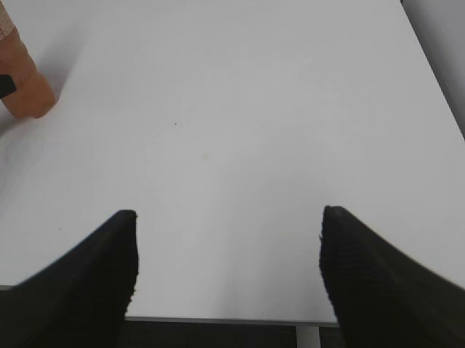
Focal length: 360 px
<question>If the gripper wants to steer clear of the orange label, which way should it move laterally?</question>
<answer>Right.</answer>
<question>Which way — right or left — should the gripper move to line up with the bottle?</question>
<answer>Left.</answer>
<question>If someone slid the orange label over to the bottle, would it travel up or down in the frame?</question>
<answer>Down.</answer>
